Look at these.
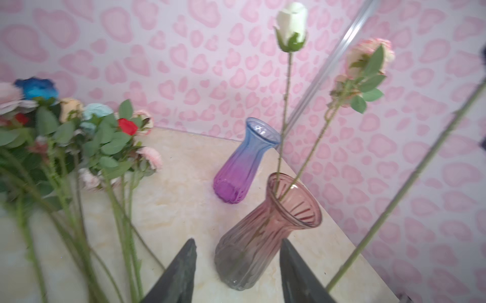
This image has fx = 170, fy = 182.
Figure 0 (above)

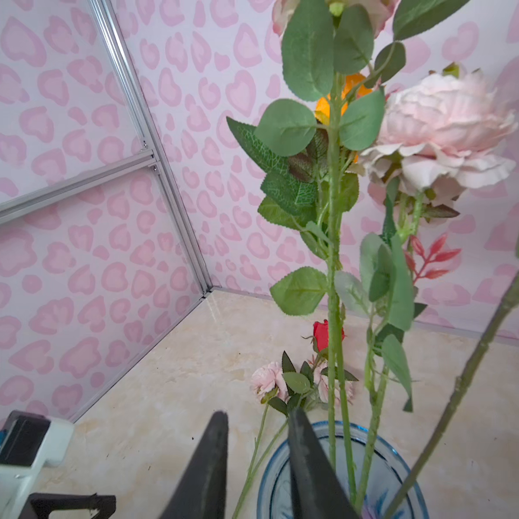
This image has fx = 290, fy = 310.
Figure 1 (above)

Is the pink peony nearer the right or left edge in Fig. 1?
right
